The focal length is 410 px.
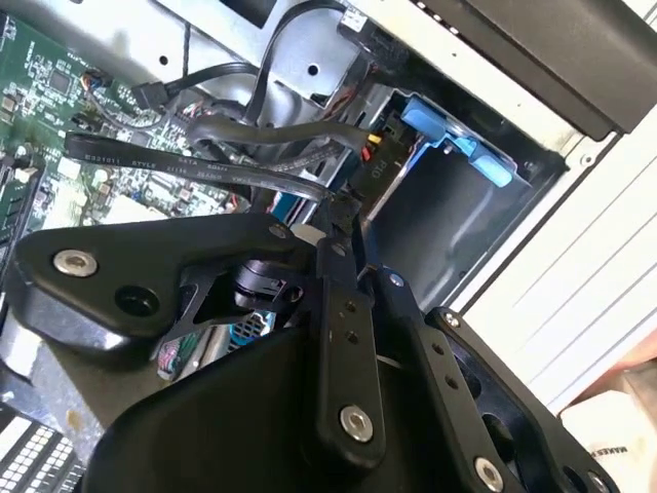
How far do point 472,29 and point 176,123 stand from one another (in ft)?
0.689

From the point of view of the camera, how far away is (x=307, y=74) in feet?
0.634

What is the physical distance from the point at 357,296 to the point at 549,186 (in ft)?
0.319

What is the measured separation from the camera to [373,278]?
0.405 ft

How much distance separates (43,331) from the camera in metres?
0.065

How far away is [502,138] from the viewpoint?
15.1 centimetres

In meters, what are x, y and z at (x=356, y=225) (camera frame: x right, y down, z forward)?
(0.011, -0.007, 0.148)

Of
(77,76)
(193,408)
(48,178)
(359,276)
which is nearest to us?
(193,408)

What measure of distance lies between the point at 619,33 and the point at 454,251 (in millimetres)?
103

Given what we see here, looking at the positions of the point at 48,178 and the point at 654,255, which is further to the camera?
the point at 654,255

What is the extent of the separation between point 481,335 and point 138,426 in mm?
372

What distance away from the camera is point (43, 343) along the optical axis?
0.064 m

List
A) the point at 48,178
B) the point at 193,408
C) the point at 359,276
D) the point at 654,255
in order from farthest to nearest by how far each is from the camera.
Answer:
the point at 654,255
the point at 48,178
the point at 359,276
the point at 193,408

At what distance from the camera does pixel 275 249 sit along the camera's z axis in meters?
0.104

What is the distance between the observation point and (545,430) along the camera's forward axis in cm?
8.4

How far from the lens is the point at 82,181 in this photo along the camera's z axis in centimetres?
29.0

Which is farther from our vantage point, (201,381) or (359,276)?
(359,276)

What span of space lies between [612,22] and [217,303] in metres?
0.143

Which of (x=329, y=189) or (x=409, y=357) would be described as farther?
(x=329, y=189)

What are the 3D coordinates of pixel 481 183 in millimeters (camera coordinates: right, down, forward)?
(78, -31, 203)

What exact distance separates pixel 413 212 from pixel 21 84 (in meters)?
0.268

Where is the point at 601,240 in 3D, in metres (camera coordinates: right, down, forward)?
(0.232, -0.004, 0.341)

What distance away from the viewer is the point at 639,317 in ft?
1.234
